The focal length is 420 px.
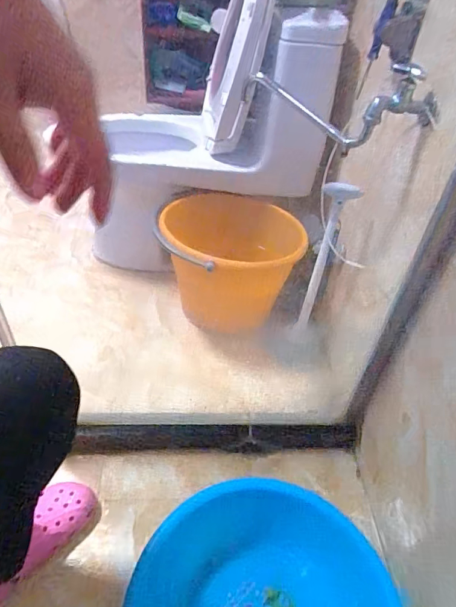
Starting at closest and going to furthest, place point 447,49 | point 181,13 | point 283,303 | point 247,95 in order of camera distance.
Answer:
point 447,49 → point 247,95 → point 283,303 → point 181,13

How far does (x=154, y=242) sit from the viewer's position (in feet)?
3.66

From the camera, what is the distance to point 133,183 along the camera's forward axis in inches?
39.62

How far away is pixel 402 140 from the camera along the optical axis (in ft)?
2.36

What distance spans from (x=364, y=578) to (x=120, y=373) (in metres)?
0.63

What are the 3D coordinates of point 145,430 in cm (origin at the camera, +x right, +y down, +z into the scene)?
(-16.2, 24.9, 81.1)

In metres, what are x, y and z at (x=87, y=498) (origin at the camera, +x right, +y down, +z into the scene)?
(-0.242, 0.336, 0.713)

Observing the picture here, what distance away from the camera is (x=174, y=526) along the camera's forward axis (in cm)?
66.0

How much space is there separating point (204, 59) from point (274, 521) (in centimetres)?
128.1

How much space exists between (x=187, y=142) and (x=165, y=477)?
81.9cm

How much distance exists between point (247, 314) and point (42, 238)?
0.67 metres

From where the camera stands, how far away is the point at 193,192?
39.10 inches

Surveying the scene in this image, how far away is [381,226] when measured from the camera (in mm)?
806

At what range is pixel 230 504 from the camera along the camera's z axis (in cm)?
67.8

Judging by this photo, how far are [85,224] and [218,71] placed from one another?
0.59 meters

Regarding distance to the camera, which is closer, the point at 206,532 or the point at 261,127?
the point at 206,532

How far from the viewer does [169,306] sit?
1.12 metres

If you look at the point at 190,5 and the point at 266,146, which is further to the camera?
the point at 190,5

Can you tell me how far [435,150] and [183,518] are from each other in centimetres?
69.2

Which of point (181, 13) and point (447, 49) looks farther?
point (181, 13)

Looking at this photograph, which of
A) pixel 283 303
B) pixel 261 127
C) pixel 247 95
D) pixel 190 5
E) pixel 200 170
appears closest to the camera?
pixel 247 95

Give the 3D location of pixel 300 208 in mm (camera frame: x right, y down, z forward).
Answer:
(178, -234, 1024)

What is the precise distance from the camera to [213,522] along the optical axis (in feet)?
2.21
